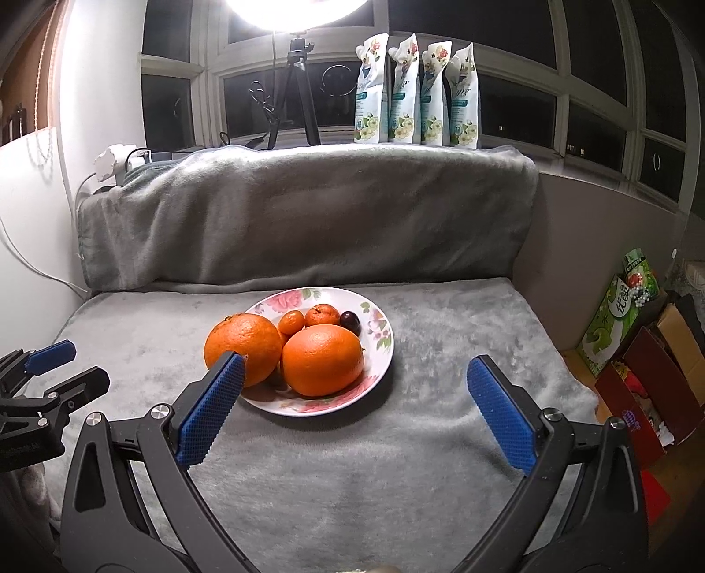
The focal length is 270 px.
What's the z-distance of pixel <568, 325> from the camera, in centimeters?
50.6 cm

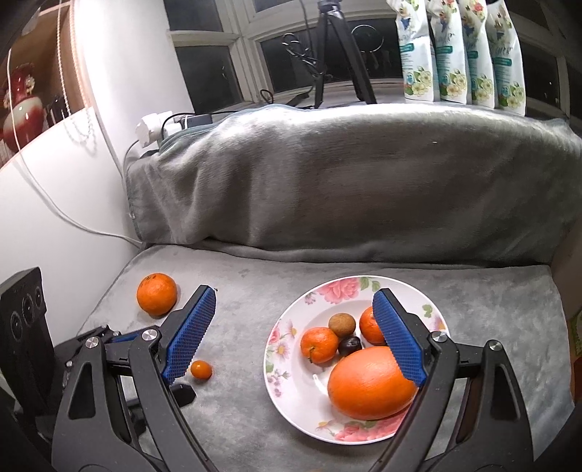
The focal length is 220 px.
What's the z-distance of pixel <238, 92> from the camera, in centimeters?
89.3 cm

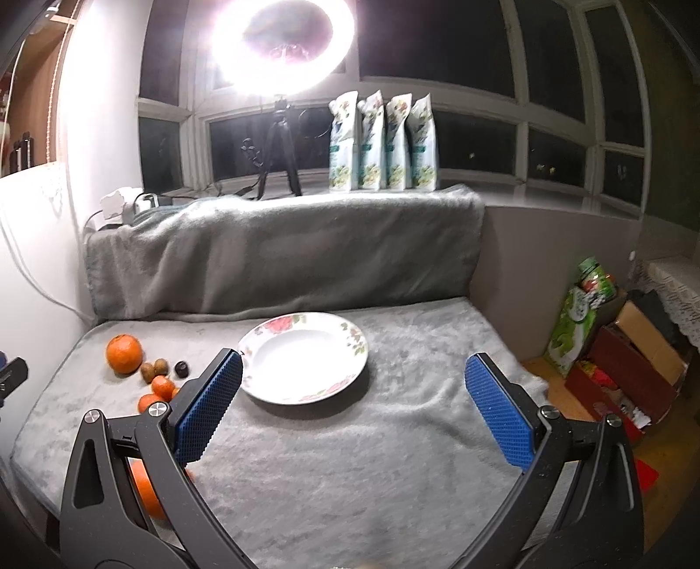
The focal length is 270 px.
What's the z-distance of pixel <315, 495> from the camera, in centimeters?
18.7 cm

